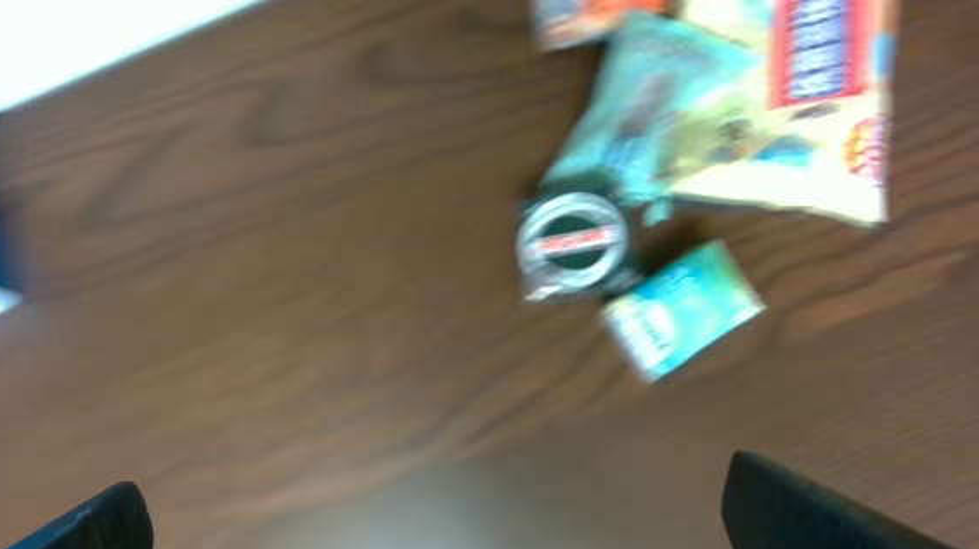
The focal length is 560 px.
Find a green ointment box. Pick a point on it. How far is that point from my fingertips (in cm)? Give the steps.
Where the fingertips would meet: pixel (418, 516), depth: about 9.5 cm
Green ointment box: pixel (695, 302), depth: about 32.9 cm
Ahead = object depth - fingertip depth = 32.9 - 9.5 = 23.4 cm
Right of the fingertips: about 16.2 cm
Down from the fingertips: about -3.9 cm
Total distance = sqrt(ahead^2 + right^2 + down^2) = sqrt(23.4^2 + 16.2^2 + (-3.9)^2) = 28.7 cm
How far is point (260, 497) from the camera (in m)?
0.378
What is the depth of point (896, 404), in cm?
33.9
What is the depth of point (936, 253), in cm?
34.3
